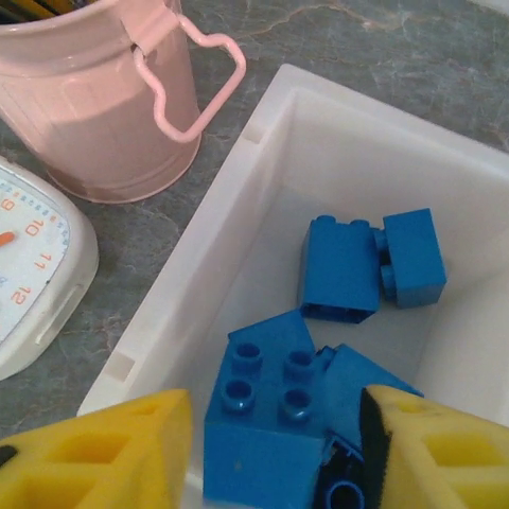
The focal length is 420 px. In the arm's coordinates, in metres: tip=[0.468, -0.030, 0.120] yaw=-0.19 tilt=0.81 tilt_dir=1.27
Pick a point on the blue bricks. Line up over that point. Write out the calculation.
Blue bricks: pixel (339, 270)
Spot straight below the gripper: (251, 409)
Error right in the image ≈ 0.036 m
Error up in the image ≈ 0.055 m
Image right, in the arm's axes = (cos(yaw), sin(yaw)) = (cos(-0.19), sin(-0.19)) = (0.982, -0.189)
Image up, in the arm's axes = (-sin(yaw), cos(yaw)) = (0.189, 0.982)
Move = error right * image right + error up * image up = 0.036 * (0.982, -0.189) + 0.055 * (0.189, 0.982) = (0.046, 0.047) m
Target = tip + move = (0.468, -0.030) + (0.046, 0.047) = (0.514, 0.017) m
Length of the move = sqrt(0.046^2 + 0.047^2) = 0.066 m
Already lined up (within 0.02 m)? 0.066 >= 0.02, so no
